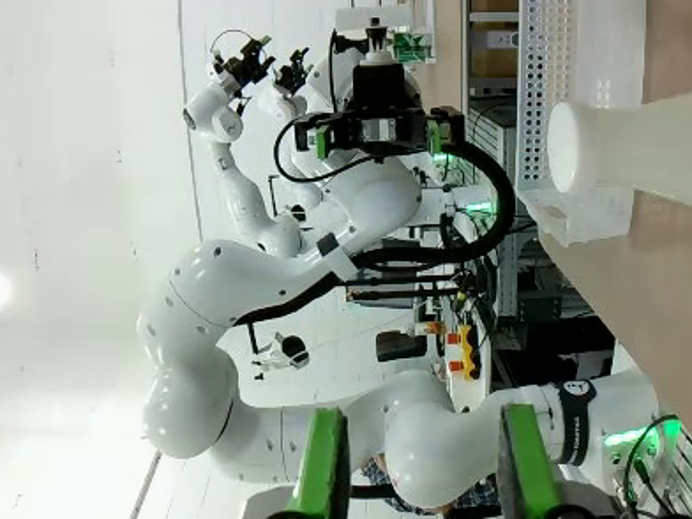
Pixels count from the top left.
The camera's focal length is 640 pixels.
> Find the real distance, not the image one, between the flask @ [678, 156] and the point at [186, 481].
3.81 m.
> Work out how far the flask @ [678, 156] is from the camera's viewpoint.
0.33 m.
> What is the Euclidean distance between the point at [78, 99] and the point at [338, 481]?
4.61 m.
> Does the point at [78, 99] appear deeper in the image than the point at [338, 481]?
Yes.
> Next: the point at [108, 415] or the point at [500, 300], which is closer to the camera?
The point at [500, 300].
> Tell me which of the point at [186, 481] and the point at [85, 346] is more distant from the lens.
The point at [85, 346].
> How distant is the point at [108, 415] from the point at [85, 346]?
0.95 m.
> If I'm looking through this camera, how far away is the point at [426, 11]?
2.11 m.
